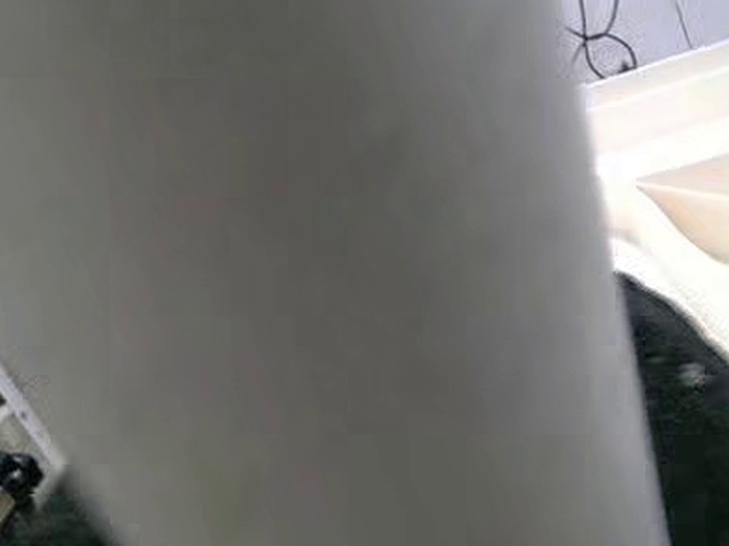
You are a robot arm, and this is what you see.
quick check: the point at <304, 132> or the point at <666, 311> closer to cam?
The point at <304, 132> is closer to the camera.
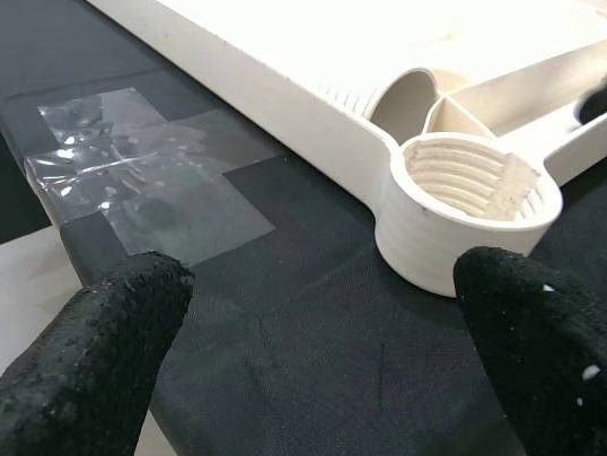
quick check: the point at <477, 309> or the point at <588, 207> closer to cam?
The point at <477, 309> is closer to the camera.
